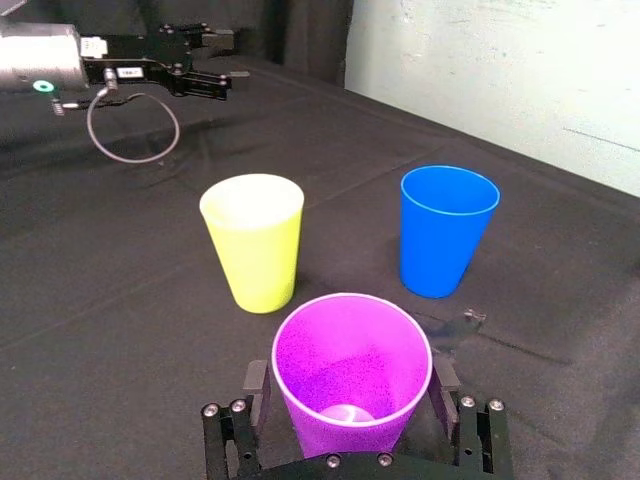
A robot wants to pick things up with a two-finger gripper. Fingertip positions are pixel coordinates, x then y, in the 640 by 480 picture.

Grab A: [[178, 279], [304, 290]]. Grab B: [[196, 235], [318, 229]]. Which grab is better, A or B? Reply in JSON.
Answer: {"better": "B", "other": "slips"}

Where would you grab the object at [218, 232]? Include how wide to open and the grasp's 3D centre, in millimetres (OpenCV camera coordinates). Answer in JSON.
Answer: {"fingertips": [[192, 243], [320, 228]], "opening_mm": 85, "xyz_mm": [-44, -7, 263]}

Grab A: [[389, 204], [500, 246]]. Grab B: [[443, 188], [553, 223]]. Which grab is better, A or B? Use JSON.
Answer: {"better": "A", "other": "slips"}

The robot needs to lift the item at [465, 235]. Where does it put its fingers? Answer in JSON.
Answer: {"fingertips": [[381, 212], [503, 237]]}

